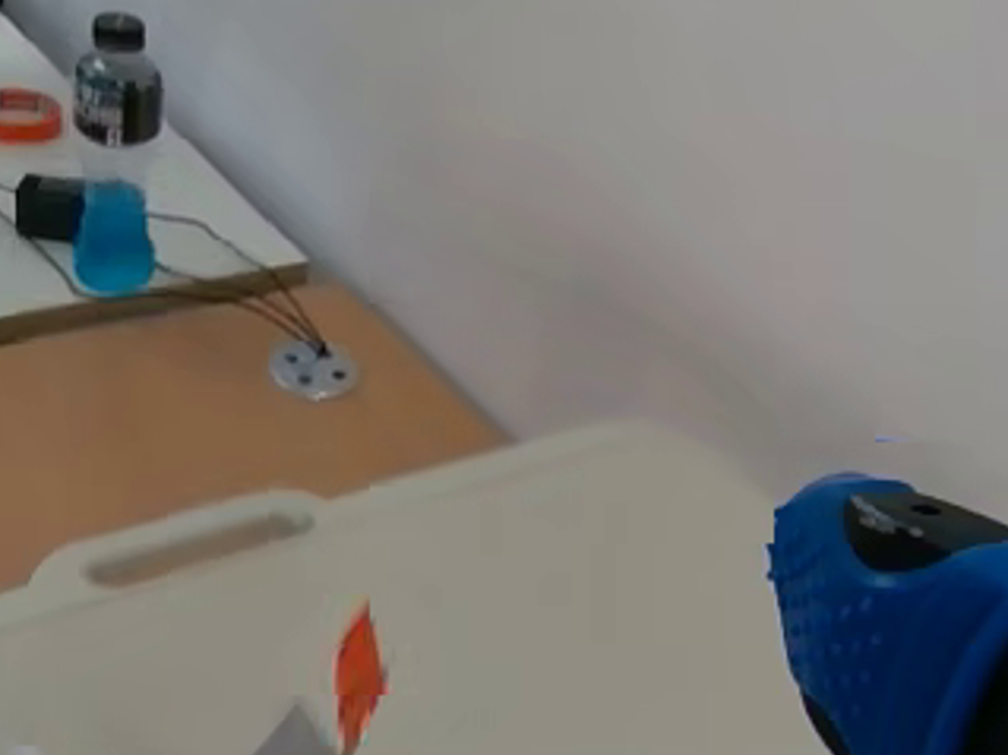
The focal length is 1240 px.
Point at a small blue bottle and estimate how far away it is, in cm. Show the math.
Position in the image: (121, 96)
Edges: (118, 14), (118, 292)
Size in the image = 292 - 14 = 278 px
Physical size ≈ 22.6 cm
Distance = focal length · physical size / size in the image = 1240 · 22.6 / 278 = 100.8 cm
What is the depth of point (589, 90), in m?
0.822
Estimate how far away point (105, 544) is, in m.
0.528
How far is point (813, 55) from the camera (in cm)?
67.5
